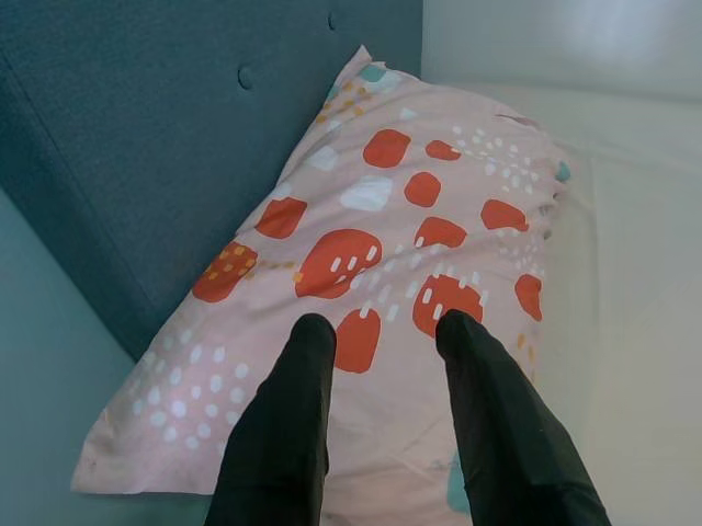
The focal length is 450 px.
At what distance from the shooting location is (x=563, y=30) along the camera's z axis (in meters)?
0.891

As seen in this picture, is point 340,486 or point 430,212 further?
point 430,212

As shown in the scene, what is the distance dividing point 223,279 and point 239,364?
8.9 cm

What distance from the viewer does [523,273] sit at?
1.480 feet

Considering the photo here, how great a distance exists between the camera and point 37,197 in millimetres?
337

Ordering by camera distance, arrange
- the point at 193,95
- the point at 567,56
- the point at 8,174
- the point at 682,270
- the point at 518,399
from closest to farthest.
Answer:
1. the point at 518,399
2. the point at 8,174
3. the point at 193,95
4. the point at 682,270
5. the point at 567,56

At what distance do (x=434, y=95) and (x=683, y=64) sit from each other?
0.607 m

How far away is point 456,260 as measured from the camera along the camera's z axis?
0.425 meters

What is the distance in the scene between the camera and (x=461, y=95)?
2.175 feet

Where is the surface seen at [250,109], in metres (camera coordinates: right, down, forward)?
(-0.111, -0.164, 0.475)

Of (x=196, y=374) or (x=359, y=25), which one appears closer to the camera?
(x=196, y=374)

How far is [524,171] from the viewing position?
547 mm

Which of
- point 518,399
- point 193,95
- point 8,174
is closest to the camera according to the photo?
point 518,399

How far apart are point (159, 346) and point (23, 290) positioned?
0.123m

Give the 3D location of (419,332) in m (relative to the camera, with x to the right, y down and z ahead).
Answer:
(0.054, 0.058, 0.378)

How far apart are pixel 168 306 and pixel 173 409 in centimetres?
9.5

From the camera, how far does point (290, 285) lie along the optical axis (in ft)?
1.302

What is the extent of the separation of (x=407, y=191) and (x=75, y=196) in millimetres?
300

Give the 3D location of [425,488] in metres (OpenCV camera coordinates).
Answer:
(0.051, 0.166, 0.328)

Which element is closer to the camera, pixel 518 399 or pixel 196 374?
pixel 518 399

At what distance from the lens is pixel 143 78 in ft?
1.136

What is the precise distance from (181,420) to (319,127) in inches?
14.23

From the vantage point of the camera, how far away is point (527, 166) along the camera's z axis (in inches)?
22.13
